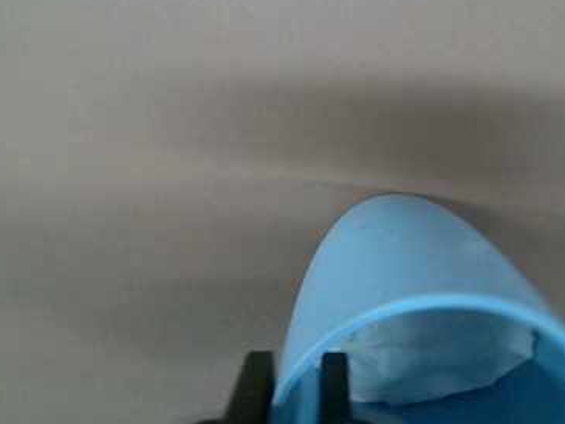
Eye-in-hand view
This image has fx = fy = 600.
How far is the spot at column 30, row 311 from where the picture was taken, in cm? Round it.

That's 26 cm.

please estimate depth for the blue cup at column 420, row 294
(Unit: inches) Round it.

Close to 5 in.

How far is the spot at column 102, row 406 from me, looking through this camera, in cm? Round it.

Looks like 28 cm.

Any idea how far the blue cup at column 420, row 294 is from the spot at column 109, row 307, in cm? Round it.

Looks like 16 cm.

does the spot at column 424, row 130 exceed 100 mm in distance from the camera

yes

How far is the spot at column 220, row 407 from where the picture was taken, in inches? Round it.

About 11 in from the camera.

